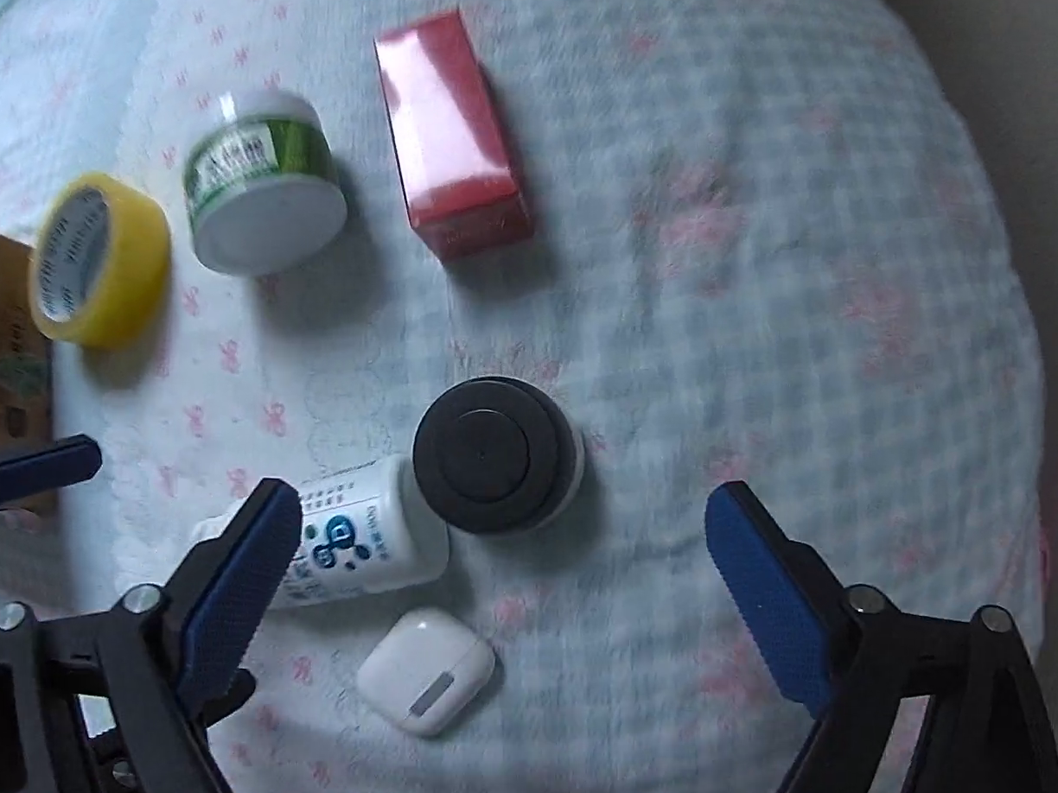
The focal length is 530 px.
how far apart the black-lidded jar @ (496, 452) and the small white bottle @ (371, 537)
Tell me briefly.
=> Close to 5 centimeters.
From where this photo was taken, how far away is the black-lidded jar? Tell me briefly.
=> About 17 centimeters.
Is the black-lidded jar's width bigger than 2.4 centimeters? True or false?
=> true
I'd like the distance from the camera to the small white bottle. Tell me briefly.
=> Estimated at 17 centimeters.
